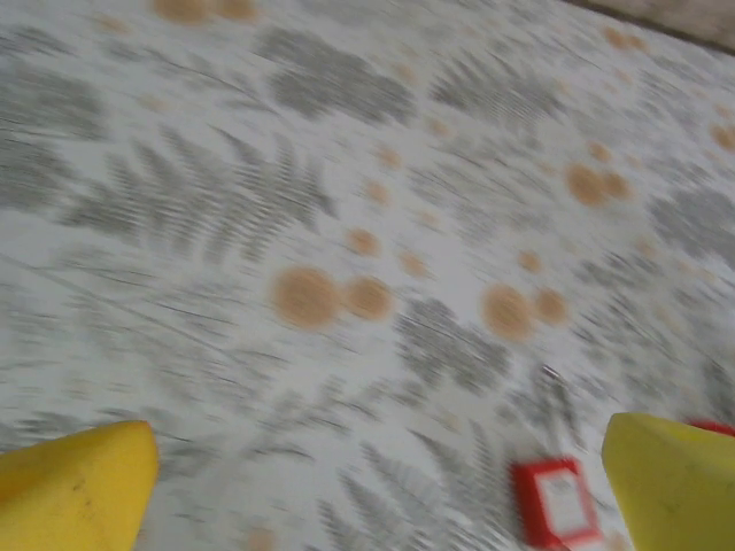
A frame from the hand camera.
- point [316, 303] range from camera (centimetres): 27.3
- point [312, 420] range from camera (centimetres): 24.5
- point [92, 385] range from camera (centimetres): 21.5
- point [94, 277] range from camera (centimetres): 23.4
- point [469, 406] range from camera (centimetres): 28.2
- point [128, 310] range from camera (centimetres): 23.4
